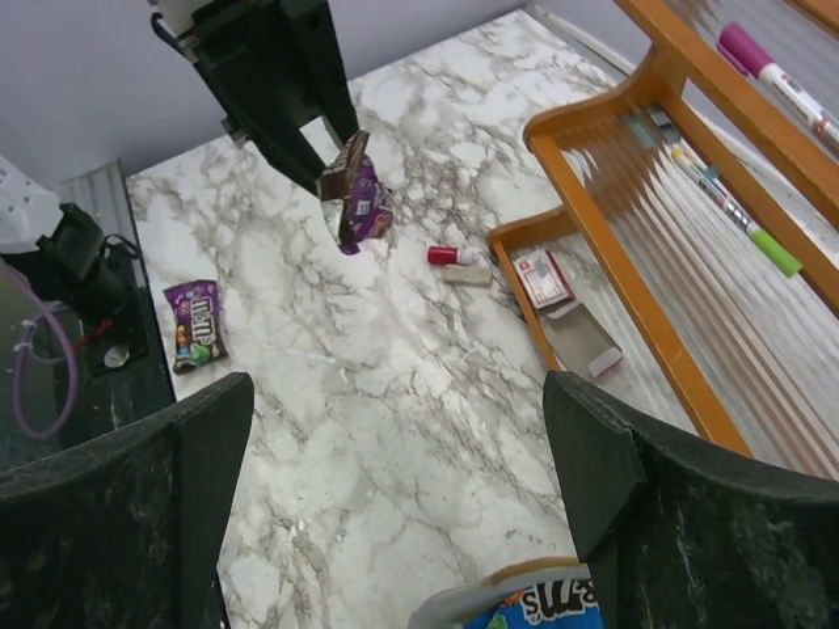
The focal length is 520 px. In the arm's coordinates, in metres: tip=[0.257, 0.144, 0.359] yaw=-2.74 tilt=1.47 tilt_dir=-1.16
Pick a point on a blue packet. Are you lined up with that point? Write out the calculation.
Blue packet: pixel (557, 606)
Where the gripper would land if lowered straight down: (468, 563)
Offset right in the picture ≈ 0.056 m
Offset up in the picture ≈ -0.043 m
Picture right, in the arm's axes = (cos(yaw), sin(yaw)) = (cos(-2.74), sin(-2.74)) = (-0.920, -0.391)
Picture up, in the arm's axes = (-sin(yaw), cos(yaw)) = (0.391, -0.920)
Move = offset right * picture right + offset up * picture up = 0.056 * (-0.920, -0.391) + (-0.043) * (0.391, -0.920) = (-0.068, 0.018) m
Goal = tip + move = (0.257, 0.144) + (-0.068, 0.018) = (0.189, 0.162) m
Length of the move = sqrt((-0.068)^2 + 0.018^2) = 0.070 m
Lined up (within 0.02 m)? 0.070 >= 0.02, so no
